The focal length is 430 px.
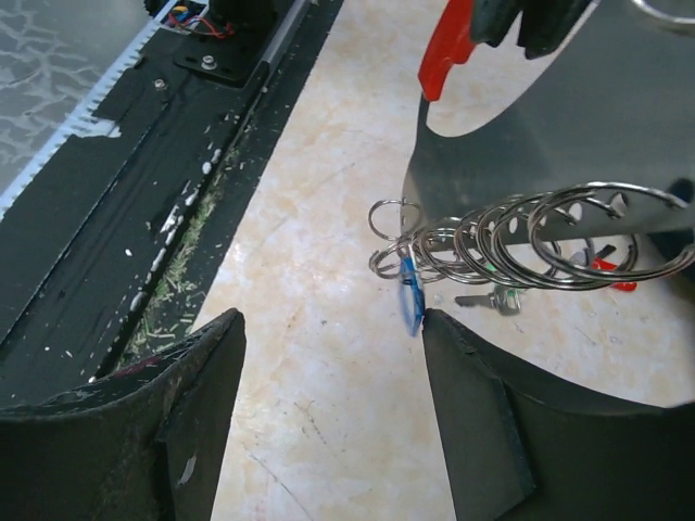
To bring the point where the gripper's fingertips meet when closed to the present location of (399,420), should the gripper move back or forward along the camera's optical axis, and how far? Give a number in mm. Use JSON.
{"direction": "forward", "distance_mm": 131}

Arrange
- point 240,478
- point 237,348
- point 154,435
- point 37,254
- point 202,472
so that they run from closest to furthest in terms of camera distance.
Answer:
point 154,435 → point 202,472 → point 237,348 → point 240,478 → point 37,254

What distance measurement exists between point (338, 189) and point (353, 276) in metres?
0.083

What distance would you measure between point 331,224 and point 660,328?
282 millimetres

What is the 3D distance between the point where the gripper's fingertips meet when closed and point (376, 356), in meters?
0.158

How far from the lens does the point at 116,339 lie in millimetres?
278

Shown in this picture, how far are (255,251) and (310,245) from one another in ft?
0.137

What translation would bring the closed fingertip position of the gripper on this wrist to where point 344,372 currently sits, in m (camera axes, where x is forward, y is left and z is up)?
(0.141, -0.002, -0.054)

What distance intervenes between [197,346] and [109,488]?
0.047m

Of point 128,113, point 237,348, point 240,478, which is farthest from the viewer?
point 128,113

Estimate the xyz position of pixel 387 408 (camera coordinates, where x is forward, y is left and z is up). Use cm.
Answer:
(28.3, -2.6, -9.6)

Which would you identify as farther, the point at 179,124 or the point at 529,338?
the point at 179,124

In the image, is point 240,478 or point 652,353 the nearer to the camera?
point 240,478

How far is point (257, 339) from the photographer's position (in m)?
0.292

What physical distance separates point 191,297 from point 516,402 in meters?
0.279

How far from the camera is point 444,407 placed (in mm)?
122

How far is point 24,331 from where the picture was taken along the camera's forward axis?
268mm

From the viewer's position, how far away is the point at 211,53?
1.330ft

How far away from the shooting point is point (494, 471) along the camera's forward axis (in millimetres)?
84

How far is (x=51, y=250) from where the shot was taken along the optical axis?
294 mm

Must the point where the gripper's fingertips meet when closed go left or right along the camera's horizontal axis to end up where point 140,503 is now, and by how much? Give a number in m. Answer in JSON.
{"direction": "left", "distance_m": 0.031}

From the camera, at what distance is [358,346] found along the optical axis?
300 mm

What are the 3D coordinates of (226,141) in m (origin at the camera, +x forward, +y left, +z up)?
(0.372, 0.106, 0.107)

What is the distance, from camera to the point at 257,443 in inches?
10.29

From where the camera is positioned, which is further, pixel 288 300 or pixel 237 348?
pixel 288 300

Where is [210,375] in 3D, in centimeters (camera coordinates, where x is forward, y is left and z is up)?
(10.7, 3.5, -2.8)

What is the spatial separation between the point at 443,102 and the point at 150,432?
17.03 inches
